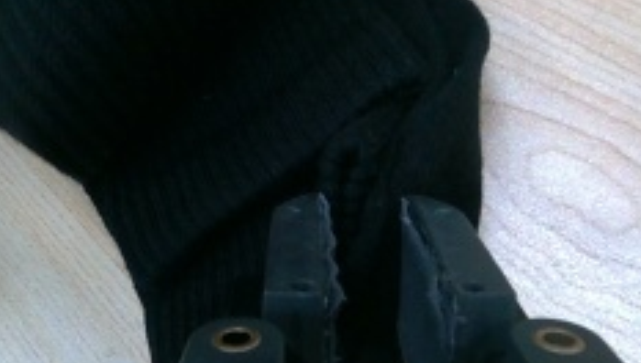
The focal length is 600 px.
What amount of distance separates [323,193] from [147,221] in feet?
0.10

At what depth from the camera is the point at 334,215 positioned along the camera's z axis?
9.7 cm

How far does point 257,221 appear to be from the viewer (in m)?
0.10

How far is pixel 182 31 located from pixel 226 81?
1.1 centimetres

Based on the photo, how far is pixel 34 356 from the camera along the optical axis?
14.3 centimetres

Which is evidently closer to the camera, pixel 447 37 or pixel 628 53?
pixel 447 37

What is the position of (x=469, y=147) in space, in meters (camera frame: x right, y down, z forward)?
(0.025, -0.006, 0.102)

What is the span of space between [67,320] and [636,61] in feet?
0.47

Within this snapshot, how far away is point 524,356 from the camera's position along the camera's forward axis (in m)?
0.07

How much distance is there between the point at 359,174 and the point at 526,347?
0.128 ft

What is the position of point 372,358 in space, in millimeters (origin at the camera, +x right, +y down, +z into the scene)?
(9, 29, 98)

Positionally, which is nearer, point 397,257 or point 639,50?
point 397,257

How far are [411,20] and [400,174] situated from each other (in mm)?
28

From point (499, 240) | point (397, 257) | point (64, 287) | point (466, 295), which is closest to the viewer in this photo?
point (466, 295)

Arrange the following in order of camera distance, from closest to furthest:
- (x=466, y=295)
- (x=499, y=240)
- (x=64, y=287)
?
(x=466, y=295), (x=499, y=240), (x=64, y=287)

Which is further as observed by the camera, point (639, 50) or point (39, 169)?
point (39, 169)

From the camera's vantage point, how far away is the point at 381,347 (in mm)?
98

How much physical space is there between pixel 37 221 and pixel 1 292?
0.066ft

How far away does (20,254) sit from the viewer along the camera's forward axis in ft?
0.50

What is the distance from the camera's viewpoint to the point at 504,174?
129 mm

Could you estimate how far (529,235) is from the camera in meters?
0.12

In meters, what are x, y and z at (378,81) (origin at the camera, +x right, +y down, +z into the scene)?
(0.009, -0.016, 0.098)

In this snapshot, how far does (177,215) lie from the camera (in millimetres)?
101
